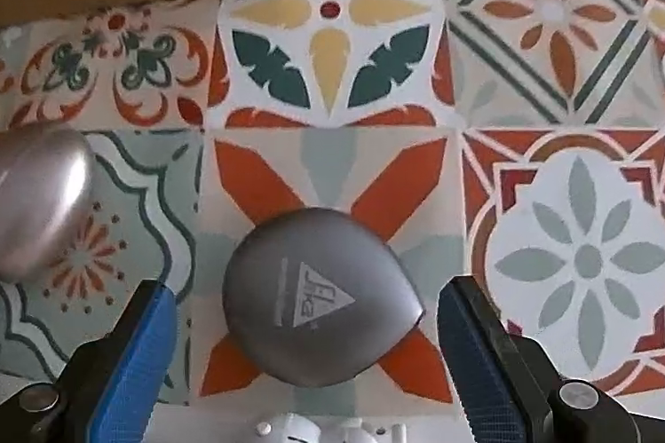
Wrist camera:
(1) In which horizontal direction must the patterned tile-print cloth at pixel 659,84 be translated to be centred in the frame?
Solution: left
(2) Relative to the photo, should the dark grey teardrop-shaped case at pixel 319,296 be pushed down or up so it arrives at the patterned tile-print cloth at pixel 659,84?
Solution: up
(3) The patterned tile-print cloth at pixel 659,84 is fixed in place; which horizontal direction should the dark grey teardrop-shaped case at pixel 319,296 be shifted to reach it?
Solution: right
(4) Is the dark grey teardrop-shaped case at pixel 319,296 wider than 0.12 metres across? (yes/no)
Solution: no
